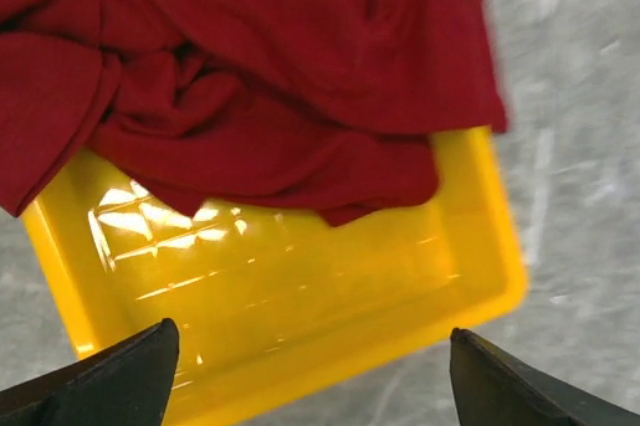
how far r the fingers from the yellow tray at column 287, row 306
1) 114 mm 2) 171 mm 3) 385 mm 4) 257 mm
2
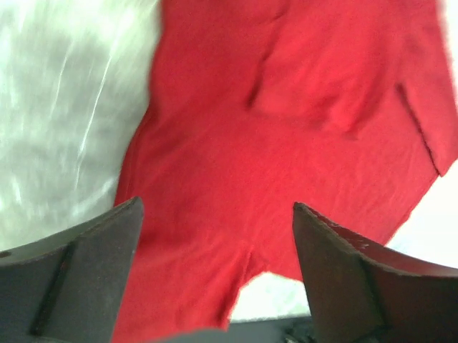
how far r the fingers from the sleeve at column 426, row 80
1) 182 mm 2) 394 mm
2
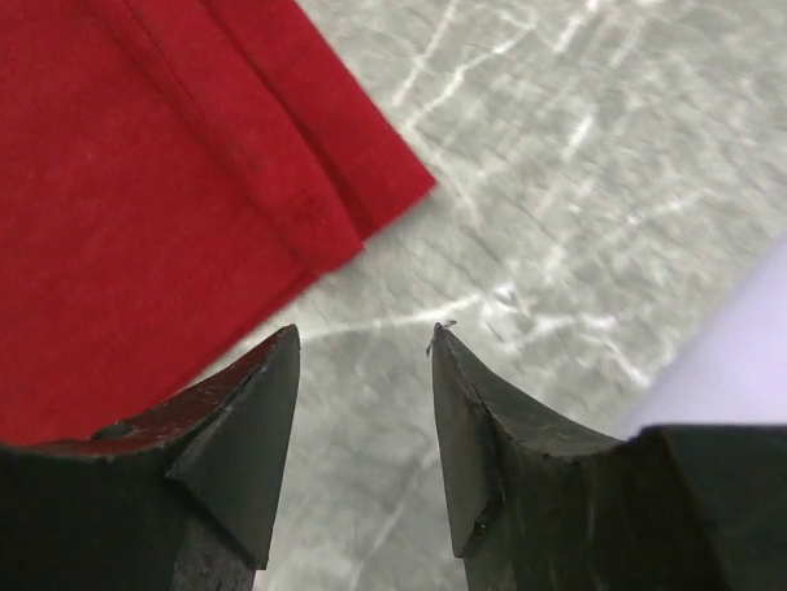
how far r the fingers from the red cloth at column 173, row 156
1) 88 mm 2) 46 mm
1
